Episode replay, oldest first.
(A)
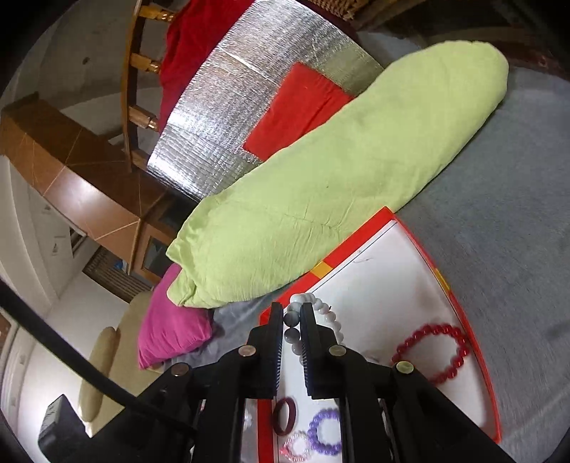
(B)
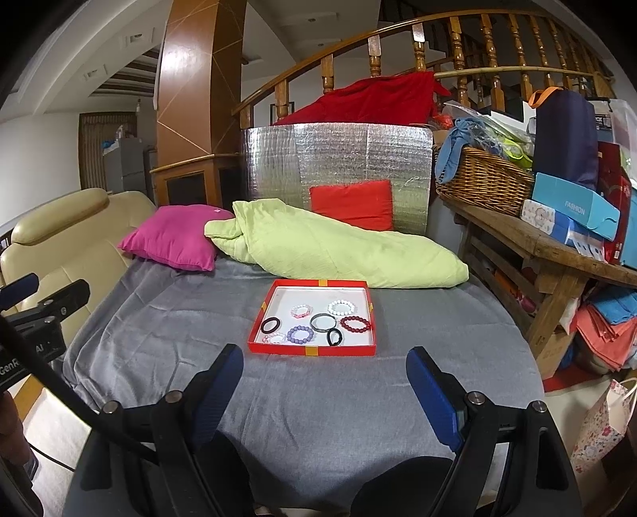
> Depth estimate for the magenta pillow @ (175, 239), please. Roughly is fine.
~75cm
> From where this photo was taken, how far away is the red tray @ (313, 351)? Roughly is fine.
~47cm
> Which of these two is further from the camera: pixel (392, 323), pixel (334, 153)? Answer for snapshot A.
pixel (334, 153)
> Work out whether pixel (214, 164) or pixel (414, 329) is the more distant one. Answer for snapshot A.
pixel (214, 164)
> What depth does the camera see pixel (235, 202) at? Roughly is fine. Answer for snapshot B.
~79cm
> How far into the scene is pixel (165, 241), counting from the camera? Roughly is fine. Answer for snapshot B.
~73cm
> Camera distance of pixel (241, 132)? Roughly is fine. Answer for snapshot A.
~77cm
